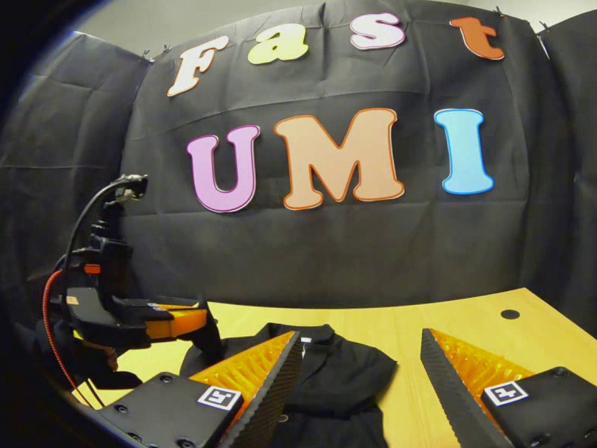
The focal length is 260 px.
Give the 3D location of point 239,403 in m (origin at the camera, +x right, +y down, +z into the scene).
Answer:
(-0.025, 0.068, 0.066)

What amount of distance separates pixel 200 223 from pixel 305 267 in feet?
1.318

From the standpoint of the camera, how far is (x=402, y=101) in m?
0.645

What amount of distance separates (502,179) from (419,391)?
68.8 centimetres

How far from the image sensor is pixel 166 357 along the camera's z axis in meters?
0.478

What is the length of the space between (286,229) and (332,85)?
1.756 feet

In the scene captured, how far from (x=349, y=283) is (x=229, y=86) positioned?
0.882 metres

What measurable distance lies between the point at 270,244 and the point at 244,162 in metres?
0.305

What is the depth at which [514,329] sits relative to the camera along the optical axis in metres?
0.376

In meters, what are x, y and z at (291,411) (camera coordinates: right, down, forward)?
(-0.035, 0.339, 0.309)

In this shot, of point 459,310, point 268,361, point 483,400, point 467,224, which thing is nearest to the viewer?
point 483,400

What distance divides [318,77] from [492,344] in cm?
96.5

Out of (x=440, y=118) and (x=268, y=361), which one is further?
(x=440, y=118)

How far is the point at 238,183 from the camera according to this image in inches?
31.46

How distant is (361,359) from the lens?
419 millimetres

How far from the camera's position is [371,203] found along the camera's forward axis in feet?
2.316

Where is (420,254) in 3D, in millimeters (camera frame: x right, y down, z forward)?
(354, 99, 680)

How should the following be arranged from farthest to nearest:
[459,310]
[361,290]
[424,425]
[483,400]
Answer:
[361,290] > [459,310] > [424,425] > [483,400]

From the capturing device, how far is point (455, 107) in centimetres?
59.5

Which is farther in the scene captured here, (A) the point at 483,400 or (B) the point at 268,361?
(B) the point at 268,361

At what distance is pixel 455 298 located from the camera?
2.158 ft

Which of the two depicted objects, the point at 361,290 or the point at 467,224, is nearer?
the point at 467,224

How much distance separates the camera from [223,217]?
823 mm
